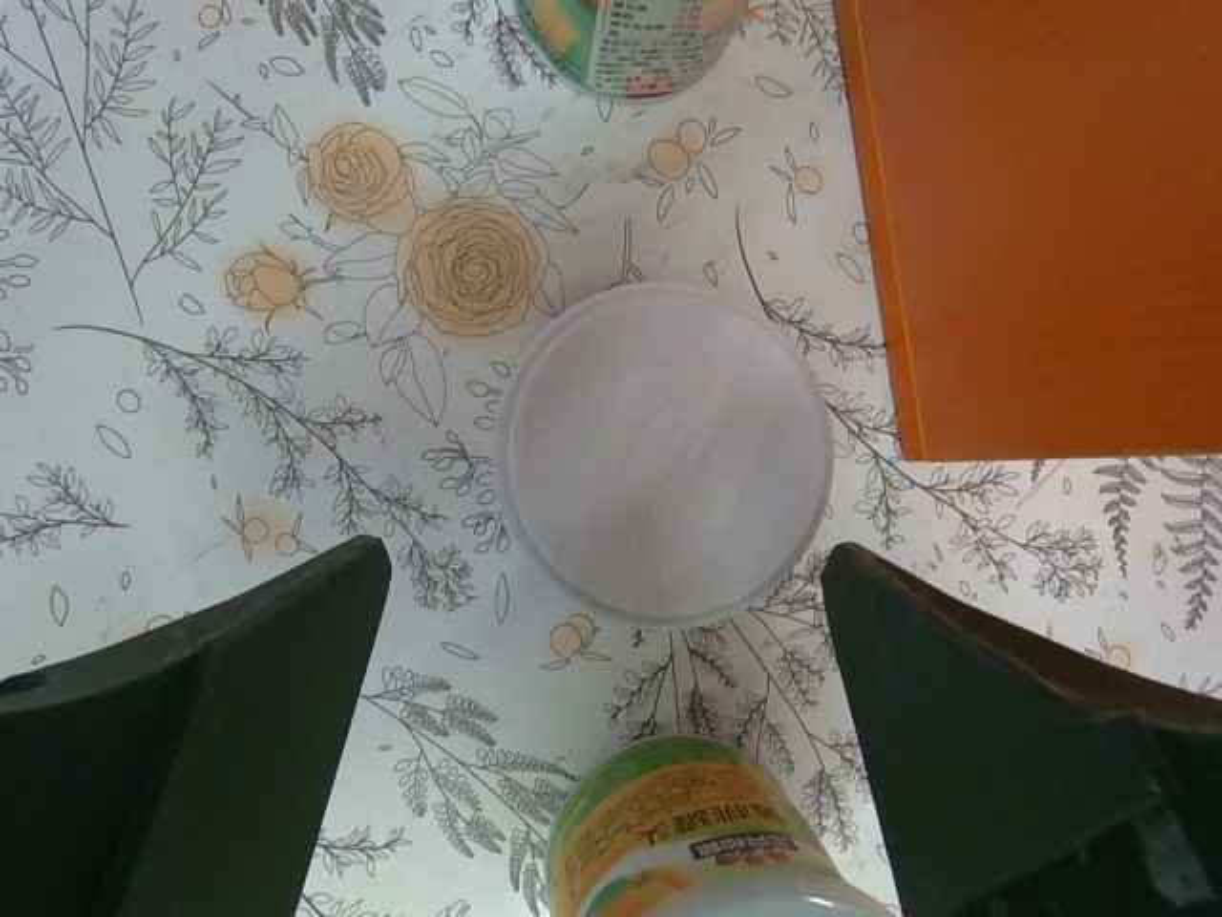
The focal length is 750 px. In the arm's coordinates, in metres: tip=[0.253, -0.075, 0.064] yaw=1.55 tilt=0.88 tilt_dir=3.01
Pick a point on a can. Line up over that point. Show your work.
Can: pixel (617, 48)
Going straight down, the gripper lands at: (596, 561)
Error right in the picture ≈ 0.008 m
Error up in the picture ≈ 0.122 m
Picture right, in the arm's axes = (cos(yaw), sin(yaw)) = (cos(1.55), sin(1.55)) = (0.021, 1.000)
Picture up, in the arm's axes = (-sin(yaw), cos(yaw)) = (-1.000, 0.021)
Move = error right × picture right + error up × picture up = 0.008 × (0.021, 1.000) + 0.122 × (-1.000, 0.021) = (-0.122, 0.011) m
New position = tip + move = (0.253, -0.075) + (-0.122, 0.011) = (0.131, -0.064) m
Distance to move = √((-0.122)² + 0.011²) = 0.122 m
Lined up before the move (within 0.02 m)? 0.122 ≥ 0.02, so no
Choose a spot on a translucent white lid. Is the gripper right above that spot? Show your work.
Translucent white lid: pixel (663, 438)
Going straight down, the gripper lands at: (596, 561)
Error right in the picture ≈ 0.010 m
Error up in the picture ≈ 0.024 m
Picture right, in the arm's axes = (cos(yaw), sin(yaw)) = (cos(1.55), sin(1.55)) = (0.021, 1.000)
Picture up, in the arm's axes = (-sin(yaw), cos(yaw)) = (-1.000, 0.021)
Move = error right × picture right + error up × picture up = 0.010 × (0.021, 1.000) + 0.024 × (-1.000, 0.021) = (-0.024, 0.011) m
New position = tip + move = (0.253, -0.075) + (-0.024, 0.011) = (0.229, -0.064) m
Distance to move = √((-0.024)² + 0.011²) = 0.026 m
Lined up (within 0.02 m)? 0.026 ≥ 0.02, so no
